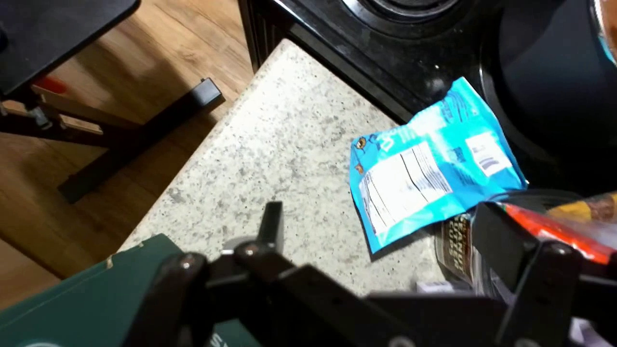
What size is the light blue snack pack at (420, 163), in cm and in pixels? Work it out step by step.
Physical size: about 16.3 cm
Edge pixels: (352, 193), (501, 129)
Size in pixels = sqrt((501 - 352)^2 + (193 - 129)^2) = 162 px
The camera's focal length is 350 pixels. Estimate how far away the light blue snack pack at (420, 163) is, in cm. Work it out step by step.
Distance = focal length * physical size / size in pixels = 350 * 16.3 / 162 = 35.2 cm
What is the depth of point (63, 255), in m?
1.183
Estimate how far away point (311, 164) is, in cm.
43.5
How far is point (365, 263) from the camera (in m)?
0.437
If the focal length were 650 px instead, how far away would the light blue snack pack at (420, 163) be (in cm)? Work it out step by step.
Distance = focal length * physical size / size in pixels = 650 * 16.3 / 162 = 65.4 cm
